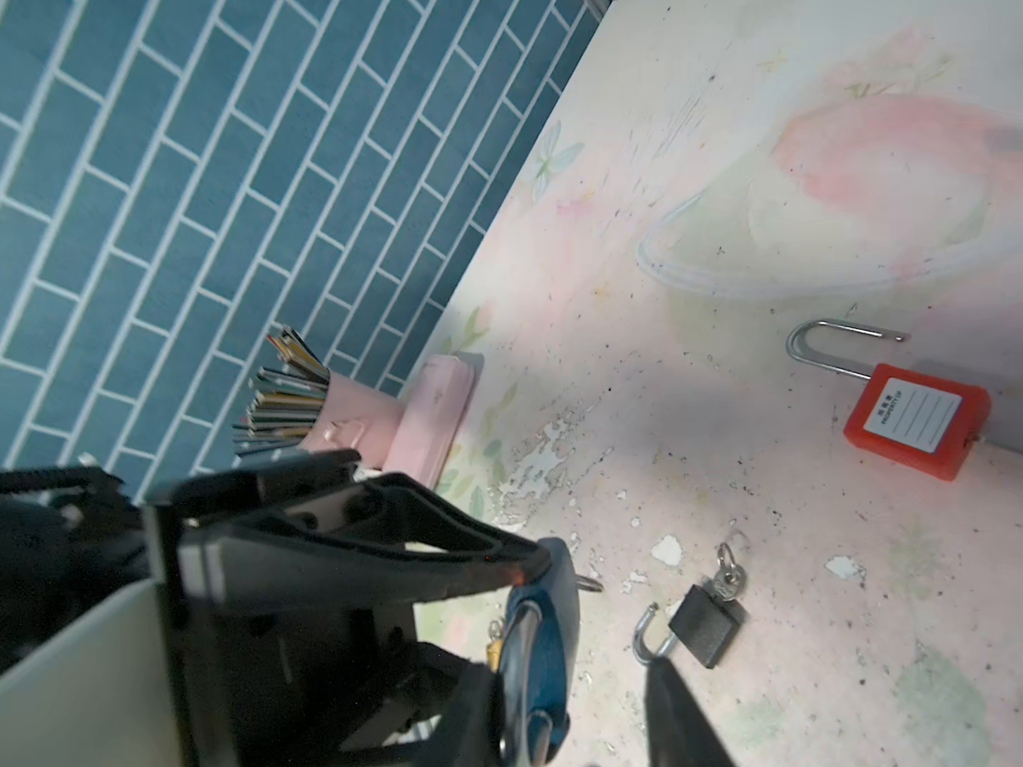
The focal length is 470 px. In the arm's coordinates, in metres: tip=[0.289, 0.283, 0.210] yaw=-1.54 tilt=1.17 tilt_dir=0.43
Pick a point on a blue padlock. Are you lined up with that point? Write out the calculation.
Blue padlock: at (545, 650)
Where the gripper would land if it went straight down: (847, 700)
Error right in the picture ≈ -0.013 m
Error up in the picture ≈ 0.007 m
Picture right, in the arm's axes = (cos(yaw), sin(yaw)) = (cos(-1.54), sin(-1.54)) = (0.031, -1.000)
Picture up, in the arm's axes = (-sin(yaw), cos(yaw)) = (1.000, 0.031)
Move = error right · picture right + error up · picture up = -0.013 · (0.031, -1.000) + 0.007 · (1.000, 0.031) = (0.007, 0.013) m
New position = tip + move = (0.289, 0.283) + (0.007, 0.013) = (0.296, 0.296) m
Length of the move = √(0.007² + 0.013²) = 0.015 m
Lined up (within 0.02 m)? 0.015 < 0.02, so yes
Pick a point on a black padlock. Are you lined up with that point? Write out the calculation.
Black padlock: at (705, 626)
Where the gripper would land if it went straight down: (847, 700)
Error right in the picture ≈ -0.059 m
Error up in the picture ≈ 0.035 m
Picture right, in the arm's axes = (cos(yaw), sin(yaw)) = (cos(-1.54), sin(-1.54)) = (0.031, -1.000)
Picture up, in the arm's axes = (-sin(yaw), cos(yaw)) = (1.000, 0.031)
Move = error right · picture right + error up · picture up = -0.059 · (0.031, -1.000) + 0.035 · (1.000, 0.031) = (0.033, 0.060) m
New position = tip + move = (0.289, 0.283) + (0.033, 0.060) = (0.322, 0.343) m
Length of the move = √(0.033² + 0.060²) = 0.068 m
Lined up (within 0.02 m)? 0.068 ≥ 0.02, so no
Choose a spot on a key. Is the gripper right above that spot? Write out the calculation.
Key: at (728, 574)
Where the gripper would land if it went straight down: (847, 700)
Error right in the picture ≈ -0.043 m
Error up in the picture ≈ 0.059 m
Picture right, in the arm's axes = (cos(yaw), sin(yaw)) = (cos(-1.54), sin(-1.54)) = (0.031, -1.000)
Picture up, in the arm's axes = (-sin(yaw), cos(yaw)) = (1.000, 0.031)
Move = error right · picture right + error up · picture up = -0.043 · (0.031, -1.000) + 0.059 · (1.000, 0.031) = (0.058, 0.045) m
New position = tip + move = (0.289, 0.283) + (0.058, 0.045) = (0.347, 0.328) m
Length of the move = √(0.058² + 0.045²) = 0.073 m
Lined up (within 0.02 m)? 0.073 ≥ 0.02, so no
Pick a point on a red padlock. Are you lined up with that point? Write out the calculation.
Red padlock: at (915, 420)
Where the gripper would land if it went straight down: (847, 700)
Error right in the picture ≈ 0.066 m
Error up in the picture ≈ 0.104 m
Picture right, in the arm's axes = (cos(yaw), sin(yaw)) = (cos(-1.54), sin(-1.54)) = (0.031, -1.000)
Picture up, in the arm's axes = (-sin(yaw), cos(yaw)) = (1.000, 0.031)
Move = error right · picture right + error up · picture up = 0.066 · (0.031, -1.000) + 0.104 · (1.000, 0.031) = (0.106, -0.063) m
New position = tip + move = (0.289, 0.283) + (0.106, -0.063) = (0.395, 0.220) m
Length of the move = √(0.106² + (-0.063)²) = 0.123 m
Lined up (within 0.02 m)? 0.123 ≥ 0.02, so no
